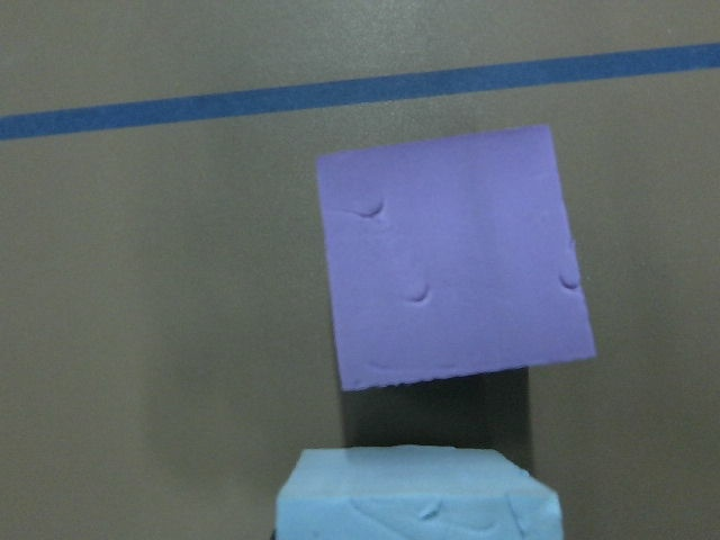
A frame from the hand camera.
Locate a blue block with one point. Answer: 416,495
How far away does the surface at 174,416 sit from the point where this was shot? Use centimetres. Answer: 18.5 cm.
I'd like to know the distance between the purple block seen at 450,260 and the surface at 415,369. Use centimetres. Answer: It's about 2.8 cm.
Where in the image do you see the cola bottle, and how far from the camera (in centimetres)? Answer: This image doesn't seem to have a cola bottle in it.
